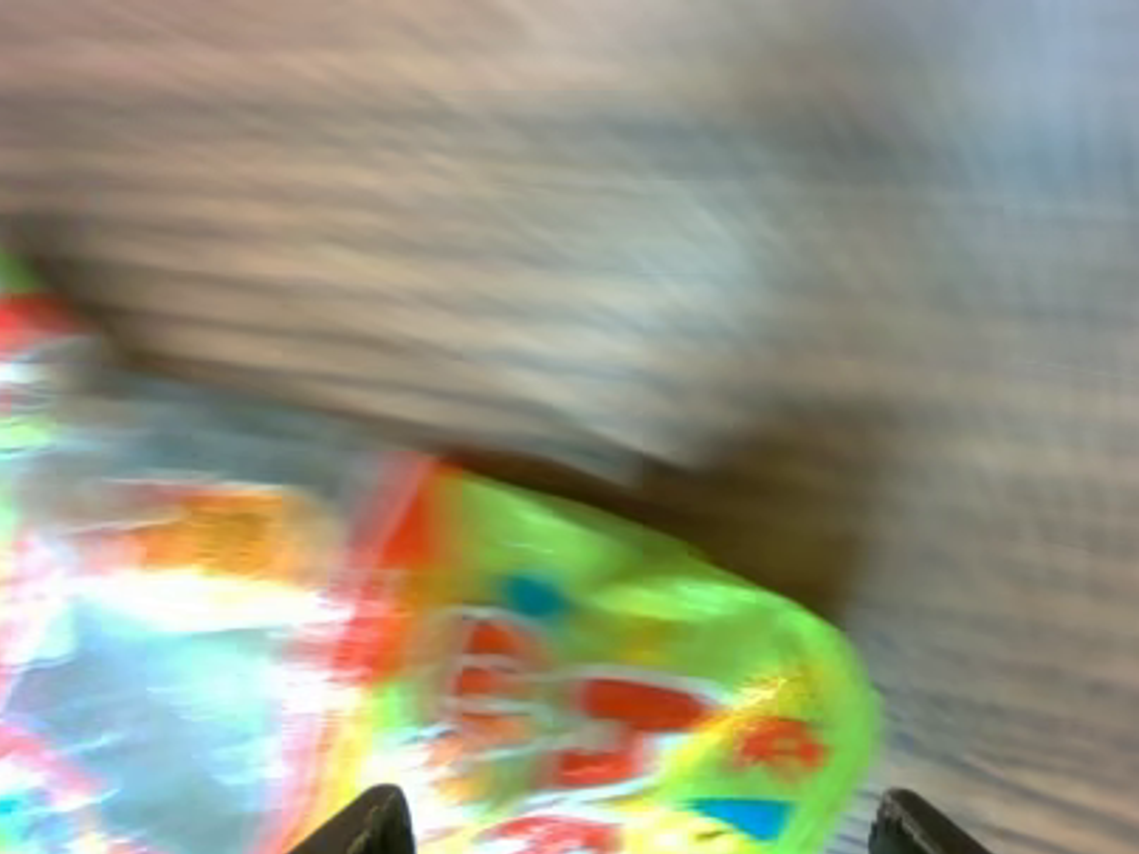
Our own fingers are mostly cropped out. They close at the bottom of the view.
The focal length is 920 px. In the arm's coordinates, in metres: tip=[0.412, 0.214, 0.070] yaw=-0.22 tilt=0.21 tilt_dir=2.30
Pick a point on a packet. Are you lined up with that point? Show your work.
Packet: pixel (176, 615)
Where the gripper would land: (687, 647)
Offset right in the image ≈ -0.084 m
Offset up in the image ≈ 0.000 m
Image right, in the arm's axes = (cos(yaw), sin(yaw)) = (cos(-0.22), sin(-0.22)) = (0.976, -0.218)
Image up, in the arm's axes = (-sin(yaw), cos(yaw)) = (0.218, 0.976)
Move = offset right * image right + offset up * image up = -0.084 * (0.976, -0.218) + 0.000 * (0.218, 0.976) = (-0.082, 0.018) m
Target = tip + move = (0.412, 0.214) + (-0.082, 0.018) = (0.330, 0.232) m
Distance to move = sqrt((-0.082)^2 + 0.018^2) = 0.084 m
Lined up (within 0.02 m)? 0.084 >= 0.02, so no
